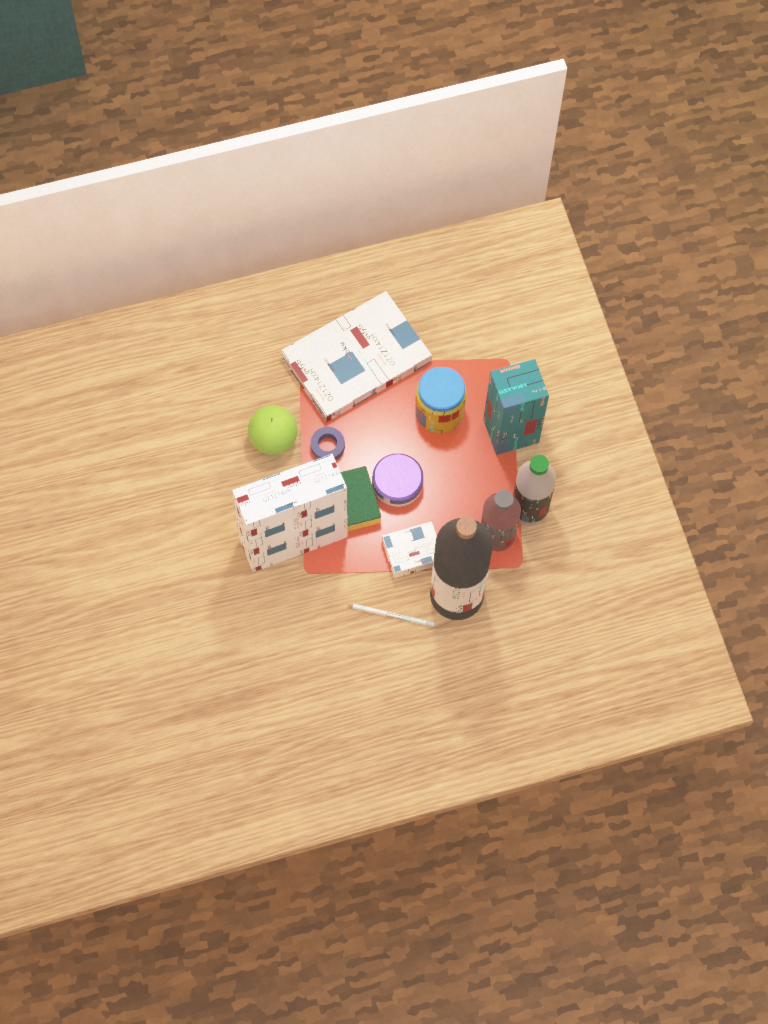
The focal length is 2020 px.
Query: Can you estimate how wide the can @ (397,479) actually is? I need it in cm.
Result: ~8 cm
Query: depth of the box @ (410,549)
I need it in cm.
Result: ~329 cm
